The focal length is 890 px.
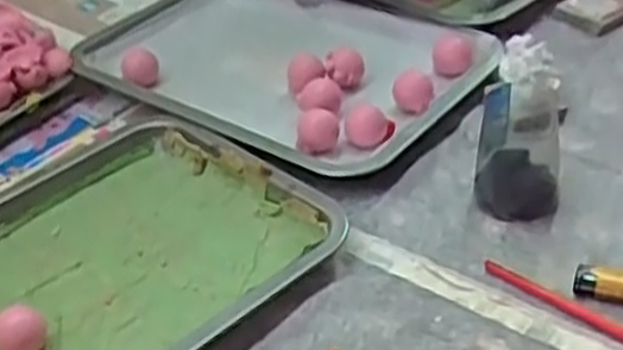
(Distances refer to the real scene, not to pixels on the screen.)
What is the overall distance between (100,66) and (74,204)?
0.189 meters

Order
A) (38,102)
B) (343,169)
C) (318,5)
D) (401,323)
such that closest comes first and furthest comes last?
1. (401,323)
2. (343,169)
3. (38,102)
4. (318,5)

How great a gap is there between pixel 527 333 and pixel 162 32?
0.451 m

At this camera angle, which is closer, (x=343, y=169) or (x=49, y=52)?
(x=343, y=169)

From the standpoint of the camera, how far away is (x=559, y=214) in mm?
546

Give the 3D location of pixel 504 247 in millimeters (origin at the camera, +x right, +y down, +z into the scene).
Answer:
(116, 43, 534)

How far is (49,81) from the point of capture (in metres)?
0.723

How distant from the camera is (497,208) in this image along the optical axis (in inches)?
21.84

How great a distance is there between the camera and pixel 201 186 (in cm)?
61.8

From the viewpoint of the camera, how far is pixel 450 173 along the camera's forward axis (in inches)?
23.82

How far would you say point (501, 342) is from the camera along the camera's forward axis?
47.3cm

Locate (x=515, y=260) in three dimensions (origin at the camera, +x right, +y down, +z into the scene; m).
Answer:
(0.120, 0.050, 0.522)

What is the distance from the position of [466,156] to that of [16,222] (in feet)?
1.019

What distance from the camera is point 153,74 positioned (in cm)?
73.1

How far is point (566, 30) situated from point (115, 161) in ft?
1.262

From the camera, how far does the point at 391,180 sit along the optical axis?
0.591 m

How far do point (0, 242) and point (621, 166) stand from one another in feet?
1.343

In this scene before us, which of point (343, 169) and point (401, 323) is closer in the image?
point (401, 323)

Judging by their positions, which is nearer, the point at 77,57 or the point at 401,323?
the point at 401,323

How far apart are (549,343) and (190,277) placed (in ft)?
0.709

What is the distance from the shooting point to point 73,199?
23.51 inches

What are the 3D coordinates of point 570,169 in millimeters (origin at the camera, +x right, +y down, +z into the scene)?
(169, -3, 582)

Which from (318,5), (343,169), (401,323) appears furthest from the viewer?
(318,5)
